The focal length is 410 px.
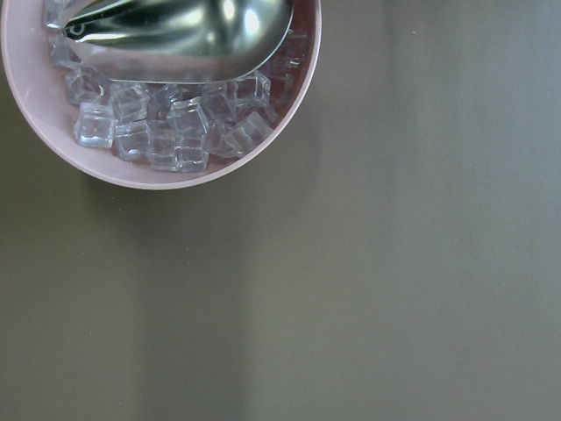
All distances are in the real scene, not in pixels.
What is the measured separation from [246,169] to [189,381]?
0.19 meters

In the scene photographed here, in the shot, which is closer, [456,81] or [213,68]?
[213,68]

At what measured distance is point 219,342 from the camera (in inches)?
13.52

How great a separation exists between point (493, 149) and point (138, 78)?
282mm

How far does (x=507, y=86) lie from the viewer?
0.34 meters

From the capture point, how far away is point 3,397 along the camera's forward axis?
35.1cm

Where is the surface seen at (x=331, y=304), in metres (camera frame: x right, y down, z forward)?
(0.042, 0.080, 0.340)

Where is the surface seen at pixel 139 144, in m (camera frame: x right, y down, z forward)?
(-0.103, -0.047, 0.296)

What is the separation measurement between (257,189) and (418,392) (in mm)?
216

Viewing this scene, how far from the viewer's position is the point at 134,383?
1.136ft

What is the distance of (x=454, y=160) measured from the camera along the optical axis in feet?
1.10

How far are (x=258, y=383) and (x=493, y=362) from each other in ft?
0.64

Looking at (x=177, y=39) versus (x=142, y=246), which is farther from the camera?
(x=142, y=246)

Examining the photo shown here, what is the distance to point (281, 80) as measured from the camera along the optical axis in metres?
0.29

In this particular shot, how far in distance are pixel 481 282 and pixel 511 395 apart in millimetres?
95

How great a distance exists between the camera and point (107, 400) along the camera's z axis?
347 millimetres

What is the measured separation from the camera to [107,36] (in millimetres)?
255

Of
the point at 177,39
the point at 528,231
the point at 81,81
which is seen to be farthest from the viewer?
the point at 528,231

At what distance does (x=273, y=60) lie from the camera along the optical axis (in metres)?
0.28

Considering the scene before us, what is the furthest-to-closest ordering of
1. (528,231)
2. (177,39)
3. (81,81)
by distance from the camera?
(528,231) → (81,81) → (177,39)

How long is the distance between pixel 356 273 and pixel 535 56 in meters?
0.23

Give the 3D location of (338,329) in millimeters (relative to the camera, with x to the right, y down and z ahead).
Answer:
(48, 100, 339)

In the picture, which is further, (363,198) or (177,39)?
(363,198)
